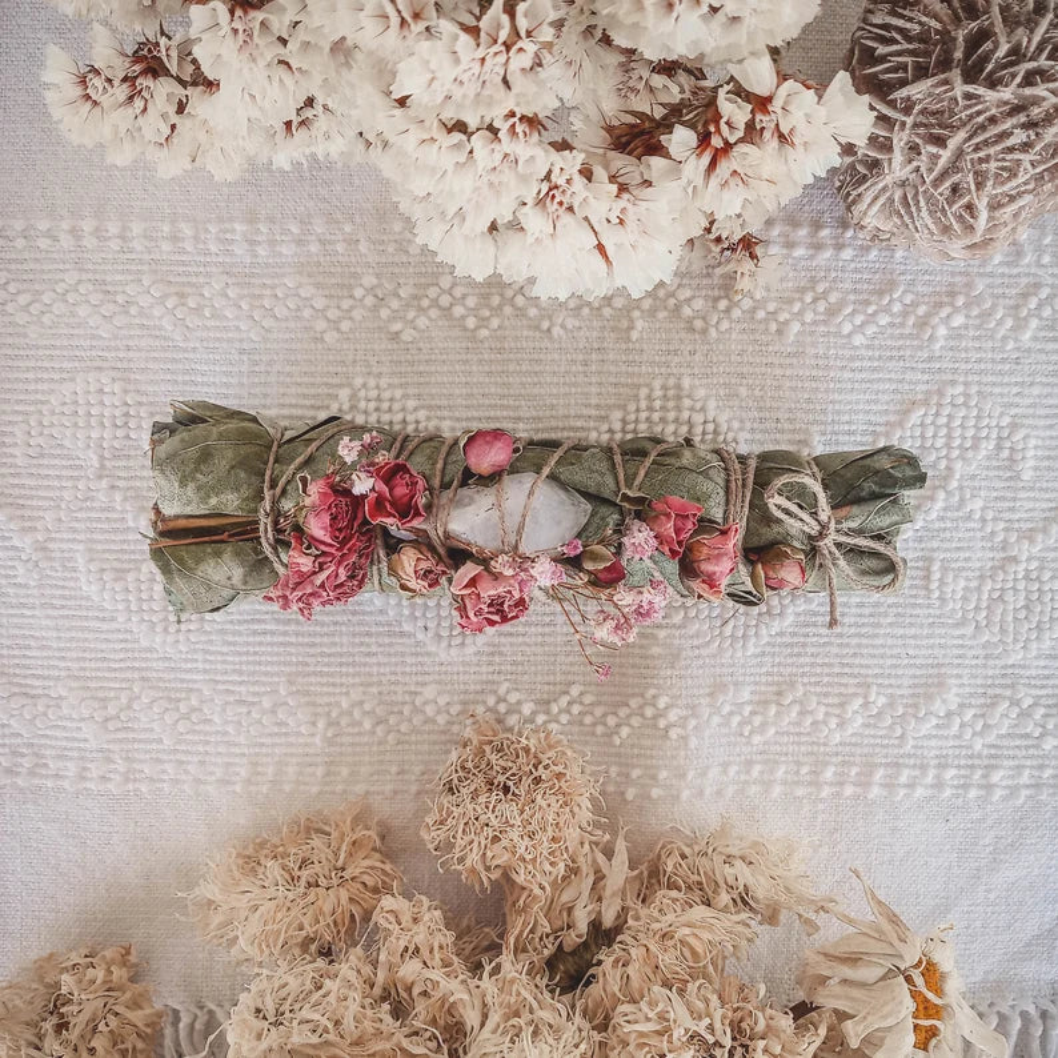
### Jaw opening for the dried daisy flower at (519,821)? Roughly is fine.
Around 4 cm

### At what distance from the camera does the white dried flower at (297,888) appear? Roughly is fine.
Around 32 cm

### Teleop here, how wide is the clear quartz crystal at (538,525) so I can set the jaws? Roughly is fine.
Around 2 cm

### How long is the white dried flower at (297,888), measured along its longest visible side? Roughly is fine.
Around 5 cm

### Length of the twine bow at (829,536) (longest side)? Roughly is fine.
Around 4 cm

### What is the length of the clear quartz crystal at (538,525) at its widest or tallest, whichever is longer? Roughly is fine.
Around 3 cm

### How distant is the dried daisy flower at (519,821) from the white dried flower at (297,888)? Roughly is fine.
Around 6 cm

